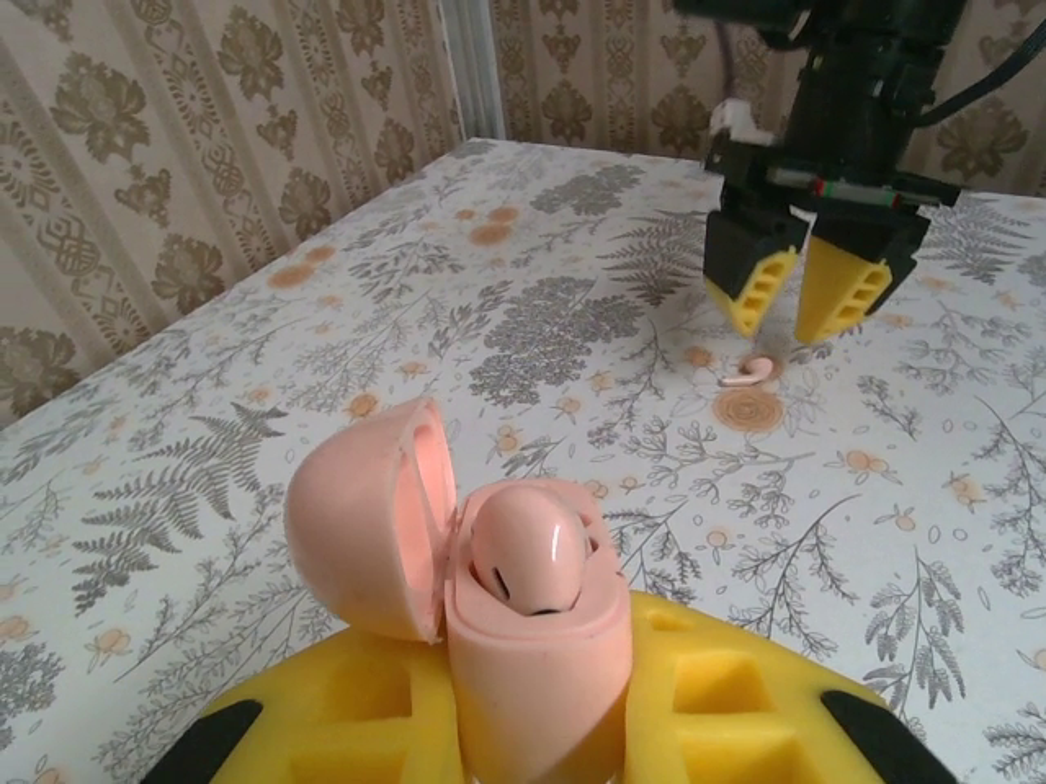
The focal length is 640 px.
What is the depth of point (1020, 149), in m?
0.56
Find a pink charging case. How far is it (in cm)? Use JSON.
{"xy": [379, 531], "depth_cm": 6.0}
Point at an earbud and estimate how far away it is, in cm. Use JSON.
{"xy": [528, 538], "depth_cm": 6.5}
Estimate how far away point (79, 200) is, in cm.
45.8
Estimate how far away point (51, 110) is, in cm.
43.2
